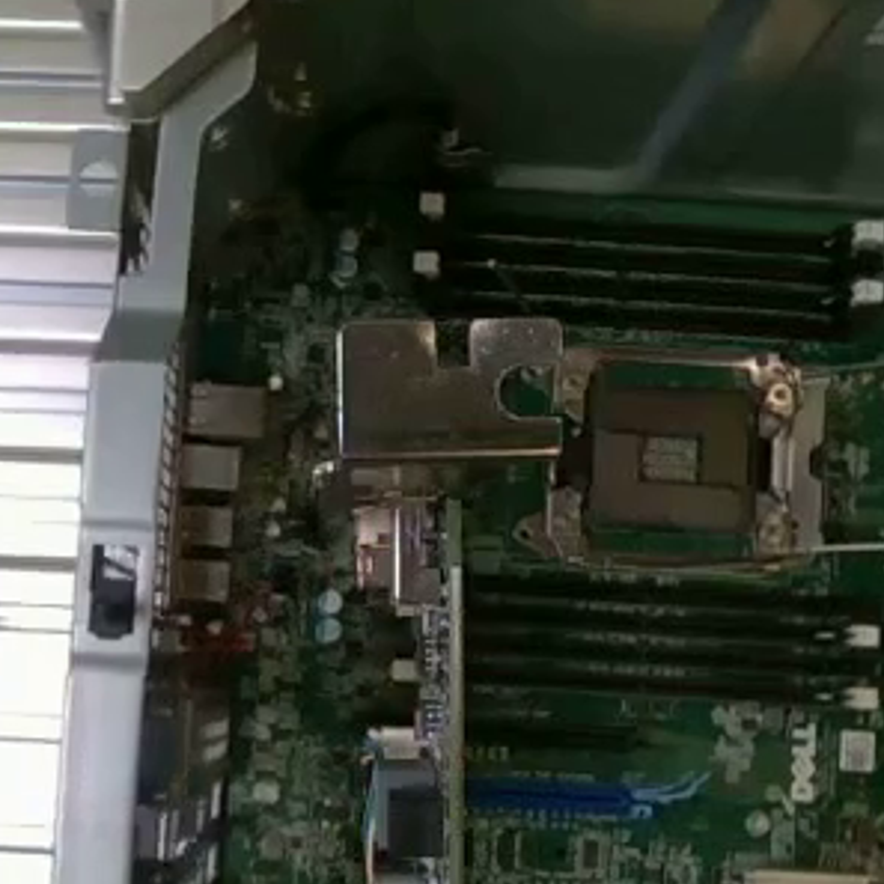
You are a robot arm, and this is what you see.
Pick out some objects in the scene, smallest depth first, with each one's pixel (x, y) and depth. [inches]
- blue plastic part: [623, 802]; 15.4 in
- metal cpu socket: [662, 456]; 15.7 in

